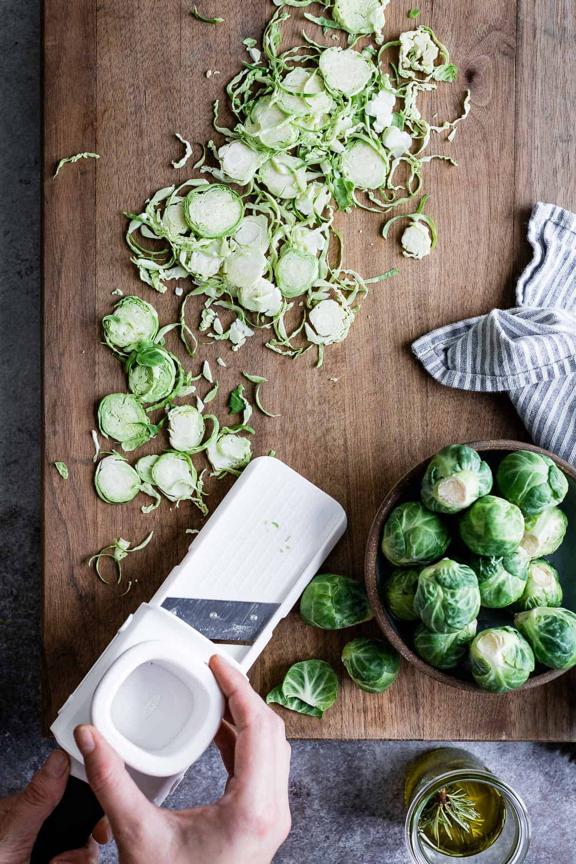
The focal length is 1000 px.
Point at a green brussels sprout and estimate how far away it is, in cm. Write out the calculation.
Location: (447, 596)
Opposite edges: (442, 632), (452, 561)
Size in the image = √((452 − 442)² + (632 − 561)²) = 72 px
Actual size ≈ 4.1 cm
Depth = focal length × actual size ÷ size in the image = 1000 × 4.1 ÷ 72 = 56.9 cm
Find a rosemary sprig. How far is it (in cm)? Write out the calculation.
Location: (450, 813)
Opposite edges: (420, 818), (476, 809)
Size in the image = √((476 − 420)² + (818 − 809)²) = 57 px
Actual size ≈ 4.0 cm
Depth = focal length × actual size ÷ size in the image = 1000 × 4.0 ÷ 57 = 70.2 cm
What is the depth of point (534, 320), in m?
0.639
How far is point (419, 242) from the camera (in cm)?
64.7
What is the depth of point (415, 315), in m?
0.653
